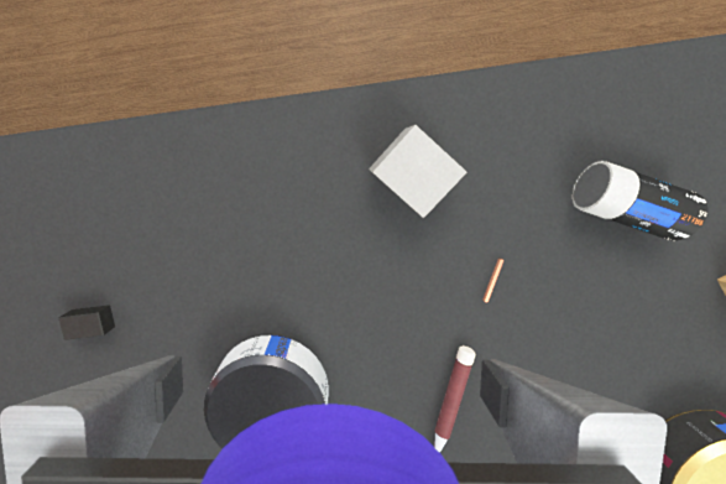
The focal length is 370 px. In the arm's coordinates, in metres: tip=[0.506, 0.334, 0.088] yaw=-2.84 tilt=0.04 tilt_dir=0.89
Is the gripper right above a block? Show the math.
Block: pixel (417, 170)
Where the gripper would land: (338, 259)
Gap right in the picture: about 0.047 m
Gap up in the picture: about 0.066 m
Picture right, in the arm's axes = (cos(yaw), sin(yaw)) = (cos(-2.84), sin(-2.84)) = (-0.955, -0.297)
Picture up, in the arm's axes = (-sin(yaw), cos(yaw)) = (0.297, -0.955)
Move = gap right * picture right + gap up * picture up = 0.047 * (-0.955, -0.297) + 0.066 * (0.297, -0.955) = (-0.025, -0.077) m
New position = tip + move = (0.506, 0.334) + (-0.025, -0.077) = (0.481, 0.257) m
Length of the move = sqrt((-0.025)^2 + (-0.077)^2) = 0.081 m
Lined up (within 0.02 m)? 0.081 >= 0.02, so no
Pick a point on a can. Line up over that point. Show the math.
Can: pixel (261, 385)
Where the gripper would land: (338, 259)
Gap right in the picture: about -0.050 m
Gap up in the picture: about -0.077 m
Picture right, in the arm's axes = (cos(yaw), sin(yaw)) = (cos(-2.84), sin(-2.84)) = (-0.955, -0.297)
Picture up, in the arm's axes = (-sin(yaw), cos(yaw)) = (0.297, -0.955)
Move = gap right * picture right + gap up * picture up = -0.050 * (-0.955, -0.297) + (-0.077) * (0.297, -0.955) = (0.025, 0.088) m
New position = tip + move = (0.506, 0.334) + (0.025, 0.088) = (0.531, 0.422) m
Length of the move = sqrt(0.025^2 + 0.088^2) = 0.091 m
Lined up before moving (within 0.02 m)? 0.091 >= 0.02, so no
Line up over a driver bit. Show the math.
Driver bit: pixel (492, 280)
Where the gripper would land: (338, 259)
Gap right in the picture: about 0.110 m
Gap up in the picture: about -0.013 m
Picture right, in the arm's axes = (cos(yaw), sin(yaw)) = (cos(-2.84), sin(-2.84)) = (-0.955, -0.297)
Picture up, in the arm's axes = (-sin(yaw), cos(yaw)) = (0.297, -0.955)
Move = gap right * picture right + gap up * picture up = 0.110 * (-0.955, -0.297) + (-0.013) * (0.297, -0.955) = (-0.109, -0.020) m
New position = tip + move = (0.506, 0.334) + (-0.109, -0.020) = (0.397, 0.314) m
Length of the move = sqrt((-0.109)^2 + (-0.020)^2) = 0.111 m
Lined up before moving (within 0.02 m)? 0.111 >= 0.02, so no
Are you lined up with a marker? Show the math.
Marker: pixel (453, 395)
Where the gripper would land: (338, 259)
Gap right in the picture: about 0.085 m
Gap up in the picture: about -0.098 m
Picture right, in the arm's axes = (cos(yaw), sin(yaw)) = (cos(-2.84), sin(-2.84)) = (-0.955, -0.297)
Picture up, in the arm's axes = (-sin(yaw), cos(yaw)) = (0.297, -0.955)
Move = gap right * picture right + gap up * picture up = 0.085 * (-0.955, -0.297) + (-0.098) * (0.297, -0.955) = (-0.110, 0.068) m
New position = tip + move = (0.506, 0.334) + (-0.110, 0.068) = (0.396, 0.402) m
Length of the move = sqrt((-0.110)^2 + 0.068^2) = 0.129 m
Lined up (within 0.02 m)? 0.129 >= 0.02, so no
